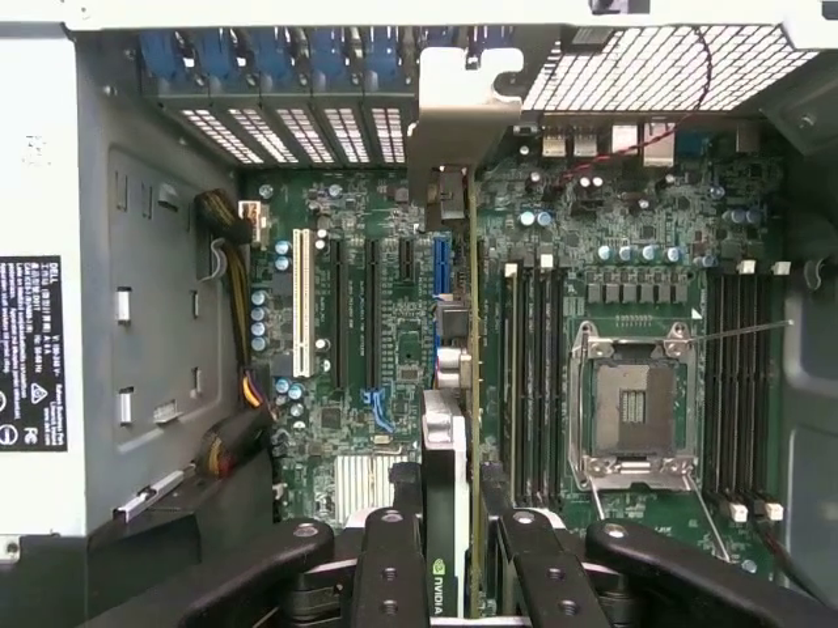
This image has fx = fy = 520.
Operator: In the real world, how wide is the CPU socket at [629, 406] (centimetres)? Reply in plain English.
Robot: Side to side, the width of the CPU socket at [629, 406] is about 7.6 centimetres.
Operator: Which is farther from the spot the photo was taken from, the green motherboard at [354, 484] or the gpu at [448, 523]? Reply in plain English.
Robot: Between the gpu at [448, 523] and the green motherboard at [354, 484], the one that lies farther from the camera is the green motherboard.
